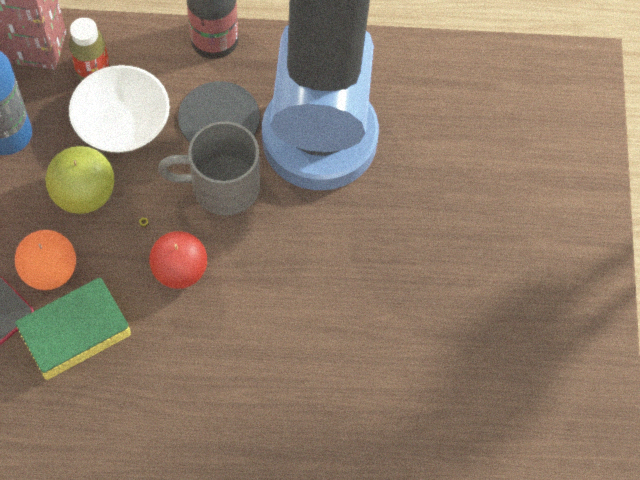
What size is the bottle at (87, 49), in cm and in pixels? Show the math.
Actual size ≈ 6.8 cm
Endpoints: (80, 18), (93, 71)
Size in the image = sqrt((93 - 80)^2 + (71 - 18)^2) = 55 px
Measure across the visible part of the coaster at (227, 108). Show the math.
Actual size ≈ 9.5 cm
Endpoints: (178, 114), (257, 105)
Size in the image = sqrt((257 - 178)^2 + (114 - 105)^2) = 80 px
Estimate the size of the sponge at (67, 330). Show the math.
Actual size ≈ 10.4 cm
Endpoints: (30, 350), (116, 305)
Size in the image = sqrt((116 - 30)^2 + (350 - 305)^2) = 97 px
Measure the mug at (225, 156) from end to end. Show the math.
Actual size ≈ 10.0 cm
Endpoints: (195, 197), (246, 129)
Size in the image = sqrt((246 - 195)^2 + (197 - 129)^2) = 85 px
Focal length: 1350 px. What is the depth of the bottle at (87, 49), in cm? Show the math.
Depth = focal length * actual size / size in the image = 1350 * 6.8 / 55 = 166.9 cm
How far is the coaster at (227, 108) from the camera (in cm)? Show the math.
Depth = focal length * actual size / size in the image = 1350 * 9.5 / 80 = 160.3 cm
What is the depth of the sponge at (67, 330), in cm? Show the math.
Depth = focal length * actual size / size in the image = 1350 * 10.4 / 97 = 144.7 cm
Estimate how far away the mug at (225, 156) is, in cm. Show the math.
Depth = focal length * actual size / size in the image = 1350 * 10.0 / 85 = 158.8 cm
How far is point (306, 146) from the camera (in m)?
1.510
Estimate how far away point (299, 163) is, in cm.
155.8
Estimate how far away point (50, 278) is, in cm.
147.8
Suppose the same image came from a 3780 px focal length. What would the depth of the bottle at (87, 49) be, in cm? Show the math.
Depth = focal length * actual size / size in the image = 3780 * 6.8 / 55 = 467.3 cm
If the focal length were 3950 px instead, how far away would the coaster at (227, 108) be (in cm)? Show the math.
Depth = focal length * actual size / size in the image = 3950 * 9.5 / 80 = 469.1 cm
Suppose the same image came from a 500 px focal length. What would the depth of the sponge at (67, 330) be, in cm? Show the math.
Depth = focal length * actual size / size in the image = 500 * 10.4 / 97 = 53.6 cm
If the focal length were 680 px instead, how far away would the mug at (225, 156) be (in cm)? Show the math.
Depth = focal length * actual size / size in the image = 680 * 10.0 / 85 = 80.0 cm
